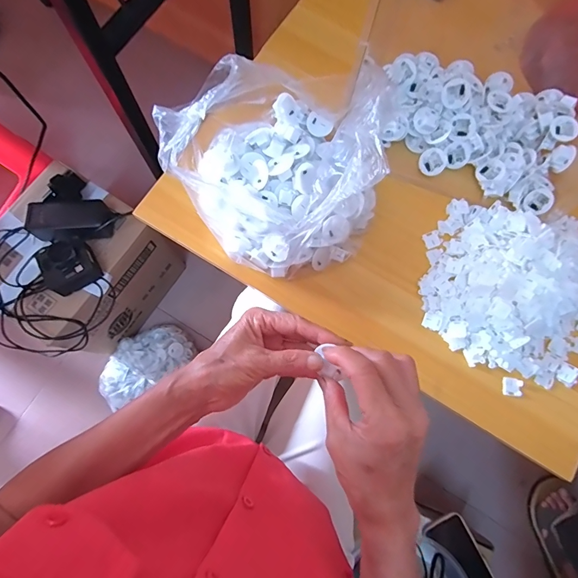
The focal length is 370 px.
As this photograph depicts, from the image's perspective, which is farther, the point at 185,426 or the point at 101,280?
the point at 101,280

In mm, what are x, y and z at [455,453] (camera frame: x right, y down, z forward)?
(384, 380, 850)

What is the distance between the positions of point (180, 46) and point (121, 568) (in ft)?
2.645

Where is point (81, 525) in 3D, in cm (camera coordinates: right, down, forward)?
(-12.6, 14.3, 22.3)

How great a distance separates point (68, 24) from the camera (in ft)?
1.646

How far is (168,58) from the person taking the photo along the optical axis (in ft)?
2.298

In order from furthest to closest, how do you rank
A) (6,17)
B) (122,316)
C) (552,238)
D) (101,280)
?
(6,17) > (122,316) > (101,280) > (552,238)

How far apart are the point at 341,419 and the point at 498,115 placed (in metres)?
0.431

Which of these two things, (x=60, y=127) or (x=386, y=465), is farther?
(x=60, y=127)

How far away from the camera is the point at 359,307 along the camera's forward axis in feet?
1.462

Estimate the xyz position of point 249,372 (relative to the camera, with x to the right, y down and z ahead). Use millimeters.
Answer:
(-32, 67, 293)

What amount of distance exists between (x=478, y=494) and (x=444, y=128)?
0.821 m

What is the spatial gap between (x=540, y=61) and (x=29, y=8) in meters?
1.455

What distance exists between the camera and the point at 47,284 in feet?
2.019

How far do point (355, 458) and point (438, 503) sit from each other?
78.3 centimetres

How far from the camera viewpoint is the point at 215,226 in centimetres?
42.0

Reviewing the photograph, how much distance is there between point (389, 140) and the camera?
46.7 centimetres

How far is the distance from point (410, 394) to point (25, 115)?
1350mm

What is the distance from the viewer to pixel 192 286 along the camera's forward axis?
984mm

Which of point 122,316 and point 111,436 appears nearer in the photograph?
point 111,436

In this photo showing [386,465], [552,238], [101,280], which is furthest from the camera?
[101,280]

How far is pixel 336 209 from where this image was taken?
41.5 cm

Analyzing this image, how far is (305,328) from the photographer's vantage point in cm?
30.9
